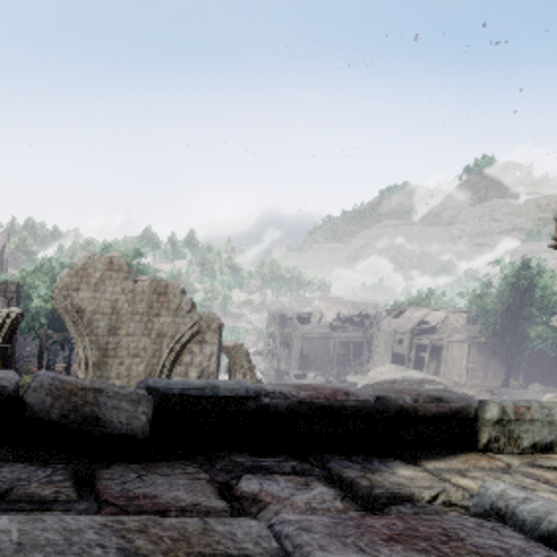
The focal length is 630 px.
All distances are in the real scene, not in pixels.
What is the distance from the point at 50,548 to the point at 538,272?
226 feet

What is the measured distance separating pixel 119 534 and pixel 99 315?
21.8m

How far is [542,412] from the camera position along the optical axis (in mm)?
3377

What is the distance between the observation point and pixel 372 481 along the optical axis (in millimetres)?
2539

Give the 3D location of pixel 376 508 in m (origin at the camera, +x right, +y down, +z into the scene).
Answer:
(0.35, 0.81, 2.20)

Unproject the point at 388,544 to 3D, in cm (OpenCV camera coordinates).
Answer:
(21, 52, 121)

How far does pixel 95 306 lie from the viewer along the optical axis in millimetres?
21988

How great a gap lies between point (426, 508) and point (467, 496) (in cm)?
28

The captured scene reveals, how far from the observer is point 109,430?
2.50 metres

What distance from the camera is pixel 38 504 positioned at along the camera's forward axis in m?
1.86

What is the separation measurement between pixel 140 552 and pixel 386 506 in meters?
1.40

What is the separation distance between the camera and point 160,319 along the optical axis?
22.6 meters

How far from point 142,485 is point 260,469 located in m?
0.56

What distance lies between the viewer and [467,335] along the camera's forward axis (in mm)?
72520

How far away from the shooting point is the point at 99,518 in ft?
3.79

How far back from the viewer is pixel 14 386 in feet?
8.36

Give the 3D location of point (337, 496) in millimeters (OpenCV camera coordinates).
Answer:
(218, 804, 2286)
